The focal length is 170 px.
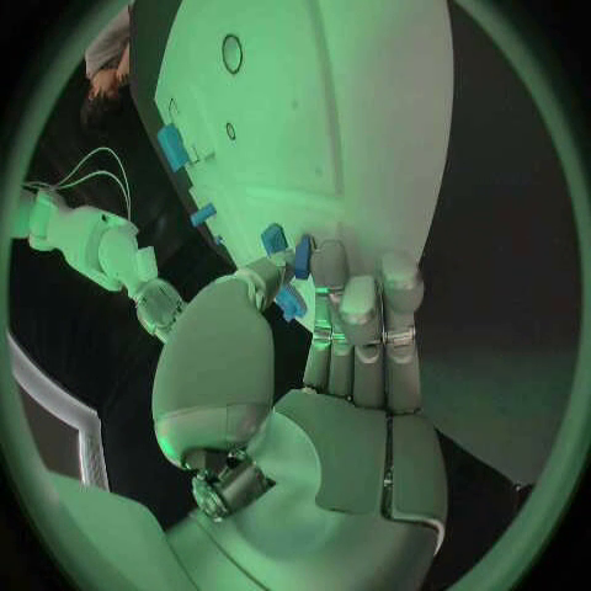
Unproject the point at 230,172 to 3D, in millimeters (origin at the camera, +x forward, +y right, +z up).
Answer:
(152, -72, 105)

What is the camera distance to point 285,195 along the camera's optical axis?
12.0 cm

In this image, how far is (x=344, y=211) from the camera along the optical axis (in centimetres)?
9.8

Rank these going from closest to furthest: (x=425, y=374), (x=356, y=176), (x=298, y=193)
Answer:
(x=356, y=176) → (x=298, y=193) → (x=425, y=374)

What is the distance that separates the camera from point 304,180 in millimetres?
99

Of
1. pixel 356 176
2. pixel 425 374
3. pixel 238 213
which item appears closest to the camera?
pixel 356 176

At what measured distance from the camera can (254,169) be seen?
0.123 meters

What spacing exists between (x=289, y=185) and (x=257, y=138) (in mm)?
38

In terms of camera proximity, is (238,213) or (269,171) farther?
(238,213)

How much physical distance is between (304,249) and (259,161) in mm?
67

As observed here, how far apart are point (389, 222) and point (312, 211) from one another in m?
0.054

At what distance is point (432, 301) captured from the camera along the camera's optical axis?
97mm

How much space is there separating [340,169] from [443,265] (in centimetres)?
7.8

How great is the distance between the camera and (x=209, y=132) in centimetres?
13.5

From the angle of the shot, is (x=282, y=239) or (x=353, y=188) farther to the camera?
(x=282, y=239)

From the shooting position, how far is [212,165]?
0.174m

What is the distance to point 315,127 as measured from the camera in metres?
0.071

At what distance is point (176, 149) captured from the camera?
181mm

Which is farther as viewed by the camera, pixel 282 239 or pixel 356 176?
pixel 282 239

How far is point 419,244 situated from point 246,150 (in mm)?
137

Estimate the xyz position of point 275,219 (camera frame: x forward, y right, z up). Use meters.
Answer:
(0.150, -0.022, 0.057)

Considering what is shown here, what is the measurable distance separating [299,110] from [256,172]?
0.216 ft

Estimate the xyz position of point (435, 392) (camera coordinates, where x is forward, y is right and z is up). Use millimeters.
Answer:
(146, 165, -93)
